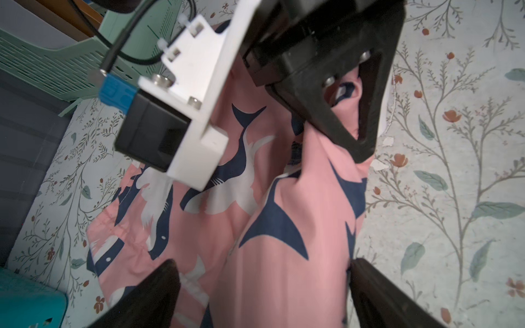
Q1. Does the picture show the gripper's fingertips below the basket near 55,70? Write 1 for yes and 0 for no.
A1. 1

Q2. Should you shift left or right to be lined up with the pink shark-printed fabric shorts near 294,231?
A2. Right

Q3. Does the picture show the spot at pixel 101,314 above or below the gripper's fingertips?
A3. Below

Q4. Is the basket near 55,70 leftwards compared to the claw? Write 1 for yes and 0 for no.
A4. 1

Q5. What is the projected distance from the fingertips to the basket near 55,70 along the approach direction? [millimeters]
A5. 268 mm

